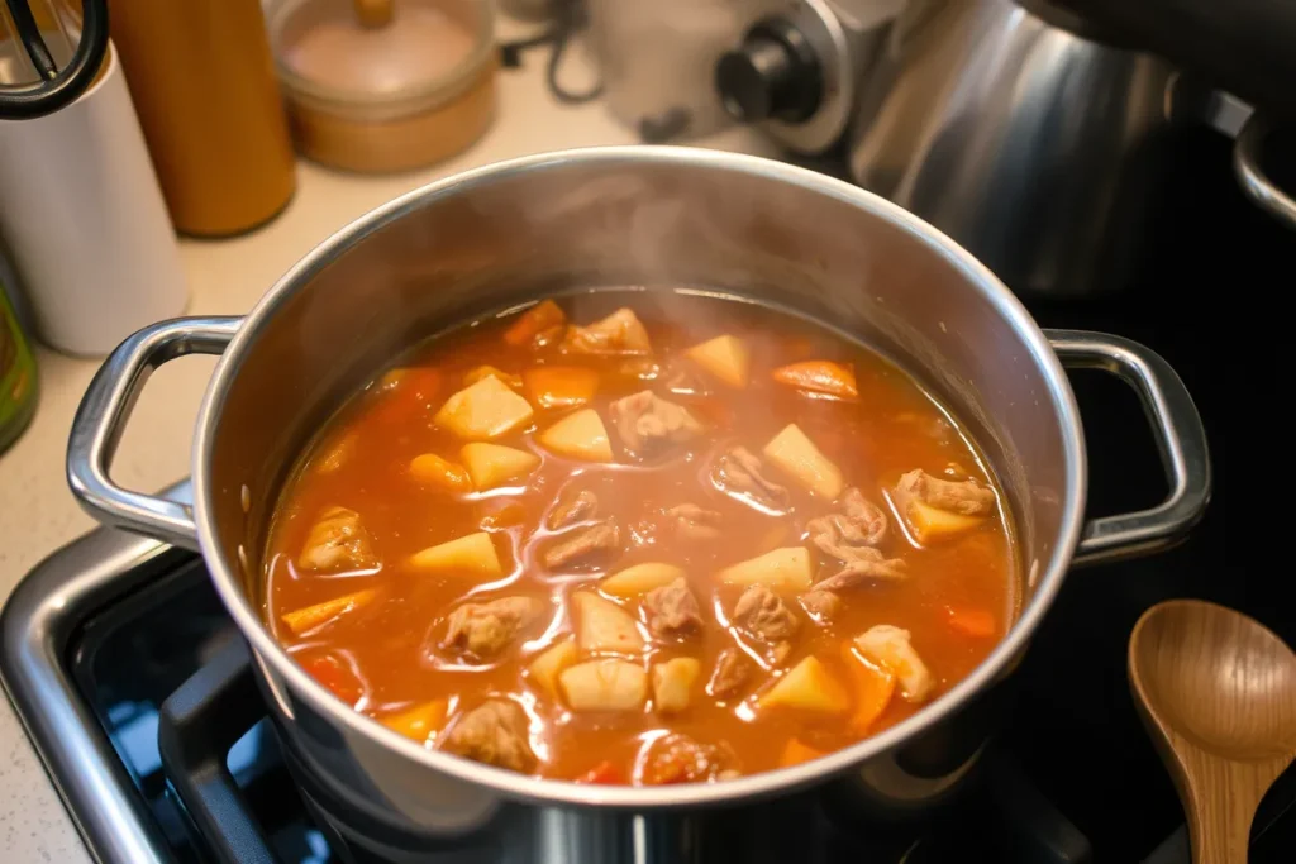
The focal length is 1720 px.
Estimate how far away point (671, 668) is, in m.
0.50
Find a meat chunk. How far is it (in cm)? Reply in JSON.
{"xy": [947, 493], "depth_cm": 56.0}
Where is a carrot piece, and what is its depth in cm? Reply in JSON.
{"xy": [327, 610], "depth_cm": 52.7}
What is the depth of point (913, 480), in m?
0.56
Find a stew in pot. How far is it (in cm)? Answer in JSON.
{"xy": [642, 545], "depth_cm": 54.6}
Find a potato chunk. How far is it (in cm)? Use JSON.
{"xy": [484, 411], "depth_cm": 58.4}
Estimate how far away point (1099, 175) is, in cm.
58.4
